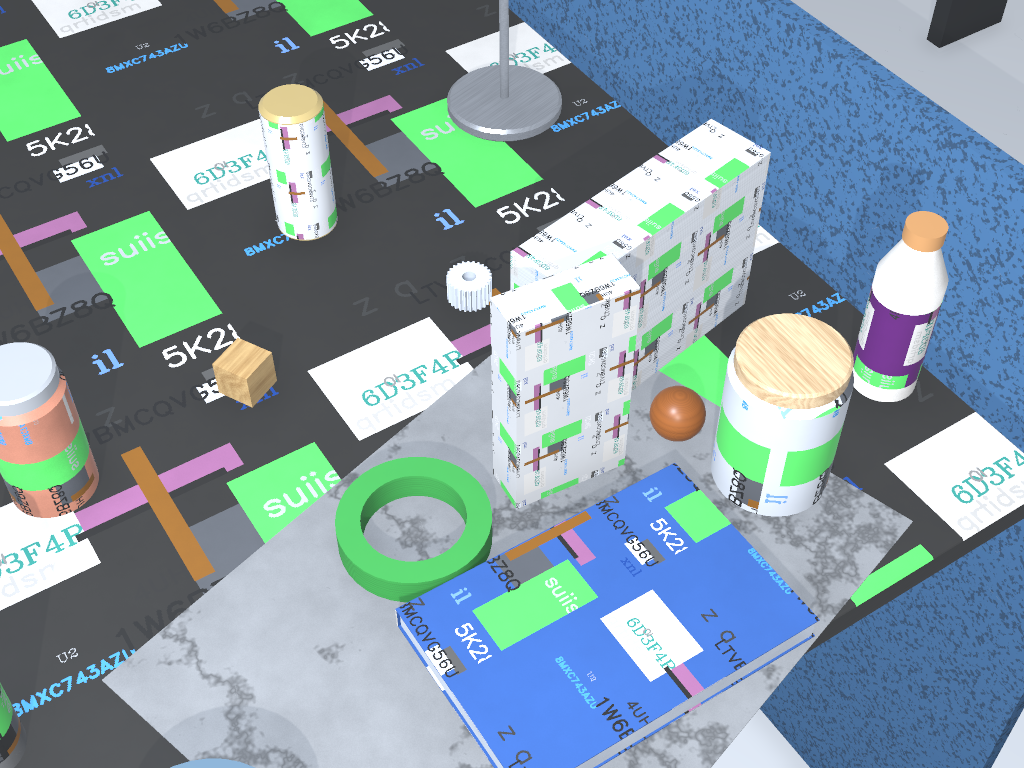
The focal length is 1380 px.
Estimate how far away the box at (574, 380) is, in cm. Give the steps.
Real size ≈ 10.0 cm
Edge pixels: (492, 382), (631, 379)
Size in the image = √((631 − 492)² + (382 − 379)²) = 139 px
Distance from the camera = focal length × real size / size in the image = 1380 × 10.0 / 139 = 99.3 cm
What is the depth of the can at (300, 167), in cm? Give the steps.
Real size ≈ 13.8 cm
Edge pixels: (287, 85), (313, 239)
Size in the image = √((313 − 287)² + (239 − 85)²) = 156 px
Distance from the camera = focal length × real size / size in the image = 1380 × 13.8 / 156 = 122.1 cm
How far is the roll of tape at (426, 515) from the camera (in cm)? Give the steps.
Real size ≈ 11.4 cm
Edge pixels: (341, 560), (481, 487)
Size in the image = √((481 − 341)² + (560 − 487)²) = 158 px
Distance from the camera = focal length × real size / size in the image = 1380 × 11.4 / 158 = 99.6 cm
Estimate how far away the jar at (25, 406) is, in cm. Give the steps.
Real size ≈ 13.4 cm
Edge pixels: (4, 345), (64, 514)
Size in the image = √((64 − 4)² + (514 − 345)²) = 179 px
Distance from the camera = focal length × real size / size in the image = 1380 × 13.4 / 179 = 103.3 cm
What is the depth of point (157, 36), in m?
1.431
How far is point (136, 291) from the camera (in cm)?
117.4
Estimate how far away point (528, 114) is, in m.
1.318
